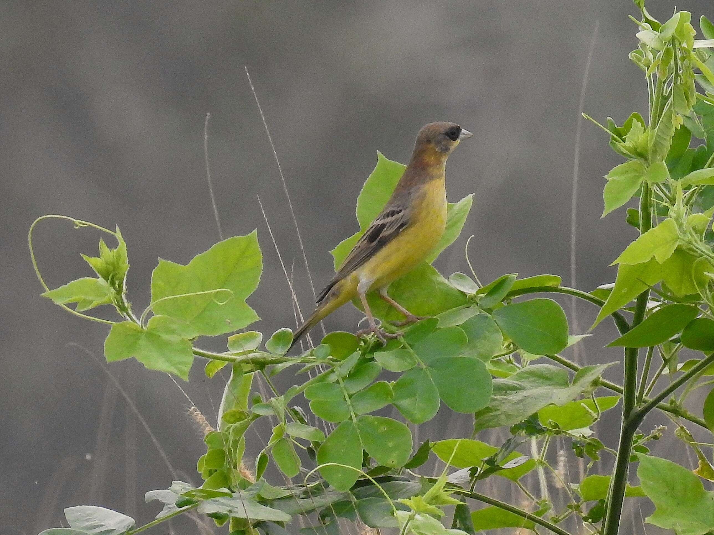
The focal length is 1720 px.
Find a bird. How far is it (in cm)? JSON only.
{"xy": [394, 231], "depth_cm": 103.8}
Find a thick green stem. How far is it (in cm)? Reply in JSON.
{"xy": [618, 481], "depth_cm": 97.2}
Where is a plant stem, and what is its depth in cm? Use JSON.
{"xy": [535, 522], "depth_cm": 99.8}
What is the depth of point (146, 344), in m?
0.89
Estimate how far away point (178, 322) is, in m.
0.91
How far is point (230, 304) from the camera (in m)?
0.92
